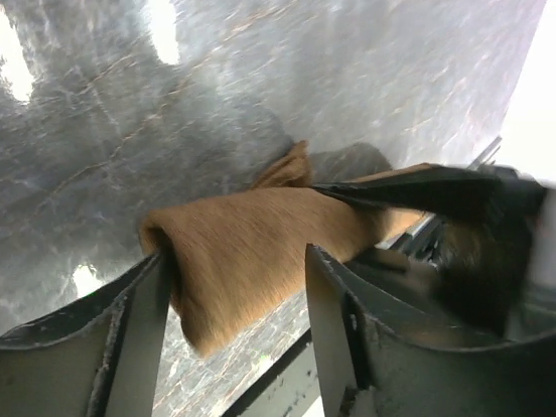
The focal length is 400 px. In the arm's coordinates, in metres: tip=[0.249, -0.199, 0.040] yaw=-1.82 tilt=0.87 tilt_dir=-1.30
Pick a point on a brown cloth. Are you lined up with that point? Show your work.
Brown cloth: at (238, 245)
Going straight down, the gripper lands at: (237, 256)
Error right in the picture ≈ 0.003 m
Error up in the picture ≈ 0.002 m
Picture right, in the arm's axes = (cos(yaw), sin(yaw)) = (cos(-1.82), sin(-1.82)) = (-0.247, -0.969)
Picture up, in the arm's axes = (-sin(yaw), cos(yaw)) = (0.969, -0.247)
Move = error right · picture right + error up · picture up = 0.003 · (-0.247, -0.969) + 0.002 · (0.969, -0.247) = (0.001, -0.003) m
Goal = tip + move = (0.249, -0.199) + (0.001, -0.003) = (0.250, -0.202) m
Distance to move = √(0.001² + (-0.003)²) = 0.003 m
Lined up (within 0.02 m)? 0.003 < 0.02, so yes
